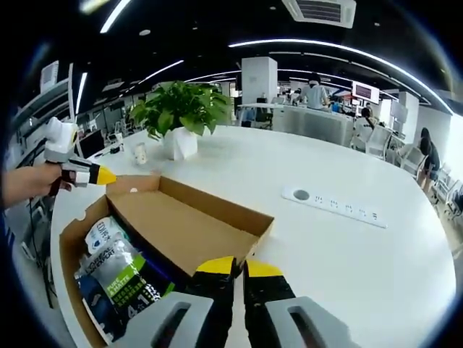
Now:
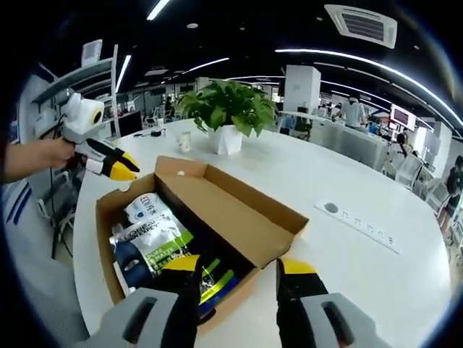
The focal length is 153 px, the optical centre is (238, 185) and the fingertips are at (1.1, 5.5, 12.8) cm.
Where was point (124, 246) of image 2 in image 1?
[87, 281]
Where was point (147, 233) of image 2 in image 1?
[104, 263]
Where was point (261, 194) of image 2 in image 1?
[219, 200]
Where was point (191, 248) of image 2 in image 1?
[144, 274]
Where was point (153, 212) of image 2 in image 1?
[108, 238]
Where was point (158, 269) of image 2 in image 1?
[118, 301]
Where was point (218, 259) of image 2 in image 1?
[172, 282]
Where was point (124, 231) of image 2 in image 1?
[85, 264]
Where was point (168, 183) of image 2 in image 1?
[117, 205]
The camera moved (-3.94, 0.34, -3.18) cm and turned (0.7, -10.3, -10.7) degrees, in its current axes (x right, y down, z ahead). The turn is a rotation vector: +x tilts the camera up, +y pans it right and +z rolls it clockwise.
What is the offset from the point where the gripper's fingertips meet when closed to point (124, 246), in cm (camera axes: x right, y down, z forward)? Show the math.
Match in image 1: (87, 281)
Lens distortion: too large to triangulate
Estimated depth ≈ 15.7 cm
Right of the camera ≈ -15.7 cm
Down from the camera ≈ 8.4 cm
From the fingertips = (right, down, depth) − fingertips = (-15.7, 8.4, 15.7) − (1.1, 5.5, 12.8) = (-16.8, 2.9, 2.9) cm
Between the fingers? no
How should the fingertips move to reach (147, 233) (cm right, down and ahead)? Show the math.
Match in image 1: (104, 263)
Lens distortion: too large to triangulate
Estimated depth ≈ 18.6 cm
Right of the camera ≈ -13.0 cm
Down from the camera ≈ 6.9 cm
From the fingertips = (right, down, depth) − fingertips = (-13.0, 6.9, 18.6) − (1.1, 5.5, 12.8) = (-14.1, 1.4, 5.8) cm
Between the fingers? no
